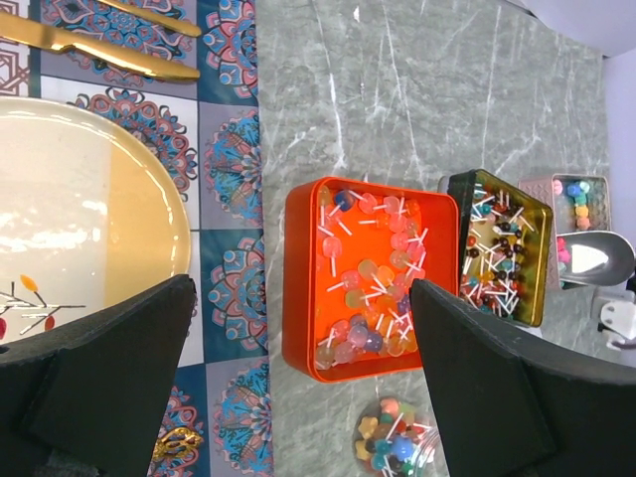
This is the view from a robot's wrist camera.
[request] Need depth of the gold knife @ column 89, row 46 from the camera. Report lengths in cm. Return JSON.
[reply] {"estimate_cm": 30}
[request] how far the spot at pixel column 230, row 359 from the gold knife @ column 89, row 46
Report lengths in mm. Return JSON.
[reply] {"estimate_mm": 280}
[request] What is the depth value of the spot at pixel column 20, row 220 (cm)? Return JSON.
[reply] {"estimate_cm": 27}
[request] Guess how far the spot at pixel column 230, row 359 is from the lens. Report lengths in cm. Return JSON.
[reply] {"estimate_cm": 35}
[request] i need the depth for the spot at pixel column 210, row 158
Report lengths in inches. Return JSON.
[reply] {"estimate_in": 14}
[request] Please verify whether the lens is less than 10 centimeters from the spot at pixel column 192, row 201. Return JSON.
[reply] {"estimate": false}
